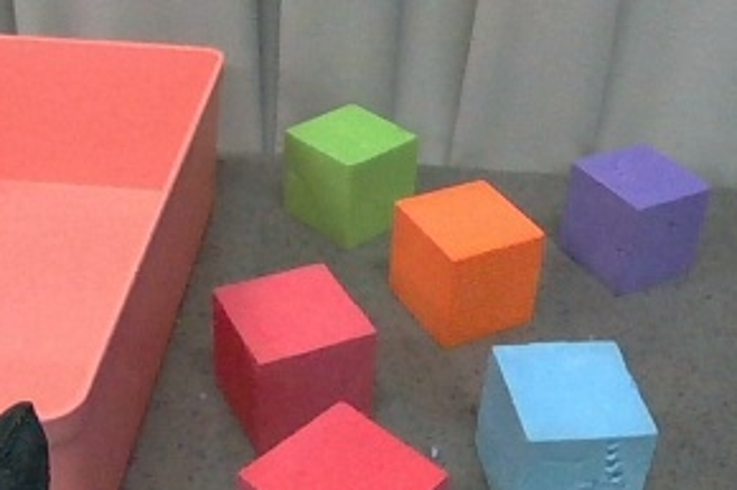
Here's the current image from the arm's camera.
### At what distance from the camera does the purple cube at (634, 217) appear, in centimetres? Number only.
58.0

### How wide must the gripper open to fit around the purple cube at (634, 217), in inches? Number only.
3.1

